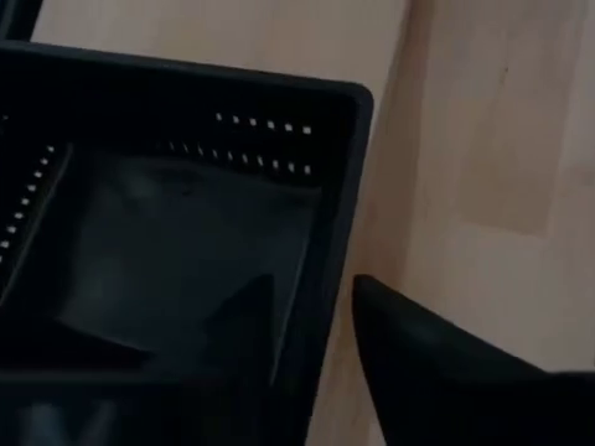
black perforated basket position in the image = (158, 249)
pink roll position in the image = No pink roll in this image
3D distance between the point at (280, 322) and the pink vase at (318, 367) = No pink vase in this image
